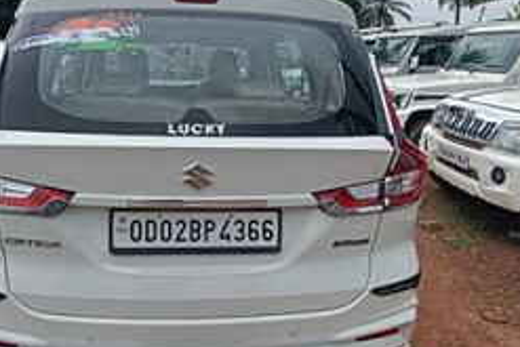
Query: What's the z-distance of the rear windshield @ [186, 74] from the camera (feet)? Answer in a sentence.
Result: Measured from the camera, the rear windshield @ [186, 74] is 6.9 feet away.
Query: How far is the car license plate @ [194, 232] from me, looking through this camera (feet)? Answer in a sentence.
Result: From the look of it, the car license plate @ [194, 232] is 5.9 feet from the camera.
Query: Find the depth of the white car @ [182, 207]. Report lengths in feet. Answer in a sentence.
Result: Looking through the camera, the white car @ [182, 207] is about 5.8 feet away.
Query: How far away from the viewer does the spot at pixel [220, 165] sit (feet)? Answer in a sentence.
Result: The spot at pixel [220, 165] has a depth from the camera of 5.7 feet.
Query: From the viewpoint of this shot, is the spot at pixel [118, 150] under 4.4 feet away?
Result: No
